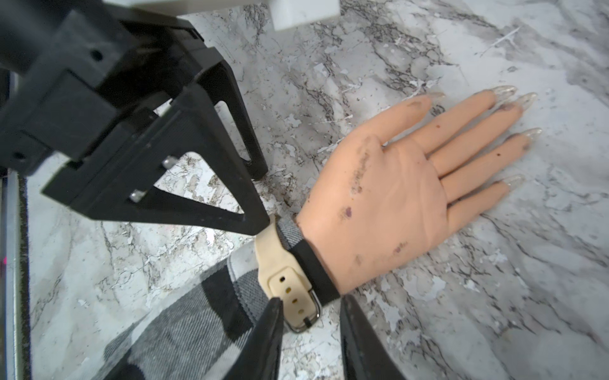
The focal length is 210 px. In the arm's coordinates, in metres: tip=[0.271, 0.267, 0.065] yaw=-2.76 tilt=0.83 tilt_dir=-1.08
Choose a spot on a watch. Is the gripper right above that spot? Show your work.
Watch: pixel (272, 258)
Spot straight below the gripper: (309, 306)
Error right in the picture ≈ -0.018 m
Error up in the picture ≈ 0.021 m
Picture right, in the arm's axes = (cos(yaw), sin(yaw)) = (cos(-2.76), sin(-2.76)) = (-0.928, -0.372)
Picture up, in the arm's axes = (-sin(yaw), cos(yaw)) = (0.372, -0.928)
Move = error right * picture right + error up * picture up = -0.018 * (-0.928, -0.372) + 0.021 * (0.372, -0.928) = (0.025, -0.013) m
Target = tip + move = (0.271, 0.267) + (0.025, -0.013) = (0.296, 0.254) m
Distance to move = sqrt(0.025^2 + (-0.013)^2) = 0.028 m
Lined up (within 0.02 m)? 0.028 >= 0.02, so no
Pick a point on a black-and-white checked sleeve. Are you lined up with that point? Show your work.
Black-and-white checked sleeve: pixel (184, 329)
Spot straight below the gripper: (309, 306)
Error right in the picture ≈ -0.060 m
Error up in the picture ≈ -0.009 m
Picture right, in the arm's axes = (cos(yaw), sin(yaw)) = (cos(-2.76), sin(-2.76)) = (-0.928, -0.372)
Picture up, in the arm's axes = (-sin(yaw), cos(yaw)) = (0.372, -0.928)
Move = error right * picture right + error up * picture up = -0.060 * (-0.928, -0.372) + (-0.009) * (0.372, -0.928) = (0.052, 0.031) m
Target = tip + move = (0.271, 0.267) + (0.052, 0.031) = (0.323, 0.298) m
Distance to move = sqrt(0.052^2 + 0.031^2) = 0.061 m
Lined up (within 0.02 m)? 0.061 >= 0.02, so no
